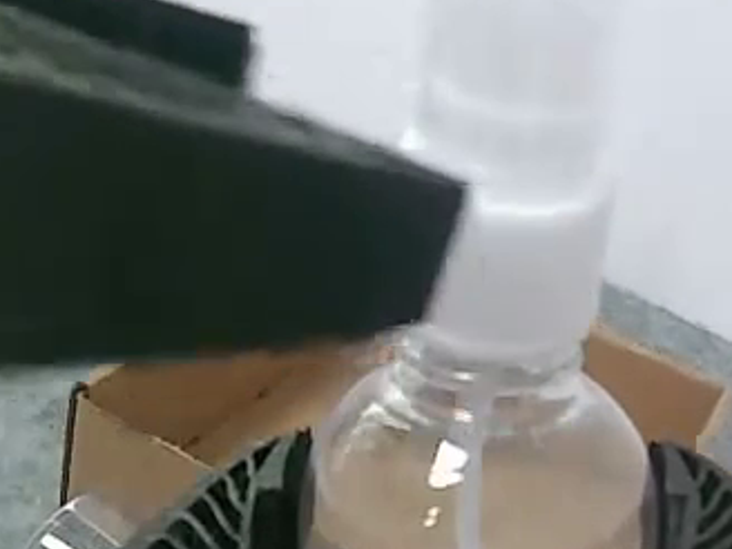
In this picture, how far from the camera is the spot at (x=721, y=206), in cm? Round it. Don't use digits.

forty-four centimetres

In this picture, how far from the camera is the spot at (x=331, y=101), in cm? Round it. Don't use digits.

fifty-five centimetres

In this picture, how far from the camera is the spot at (x=264, y=373), in cm? Round it. Don't use digits.

thirty-five centimetres

In this picture, how far from the camera is the spot at (x=684, y=262), in cm? Round it. Don't use digits.

forty-five centimetres

